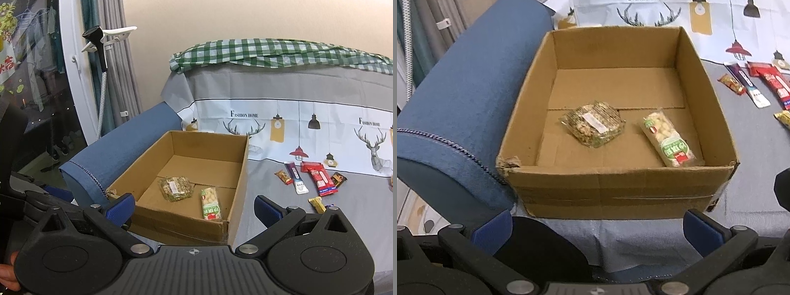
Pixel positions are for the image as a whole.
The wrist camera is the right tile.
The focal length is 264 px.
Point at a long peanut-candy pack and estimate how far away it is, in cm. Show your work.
Position in the image: (668, 138)
Opposite edges: (655, 149), (679, 133)
Size in the image = sqrt((679 - 655)^2 + (149 - 133)^2) = 29 px
Physical size: about 4.4 cm
Depth = focal length * physical size / size in the image = 264 * 4.4 / 29 = 40.1 cm
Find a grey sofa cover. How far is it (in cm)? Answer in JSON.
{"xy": [765, 200], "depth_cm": 36.2}
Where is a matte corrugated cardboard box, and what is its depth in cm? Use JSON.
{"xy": [625, 190], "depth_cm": 31.3}
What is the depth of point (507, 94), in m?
0.408
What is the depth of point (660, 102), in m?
0.485
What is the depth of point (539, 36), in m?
0.549
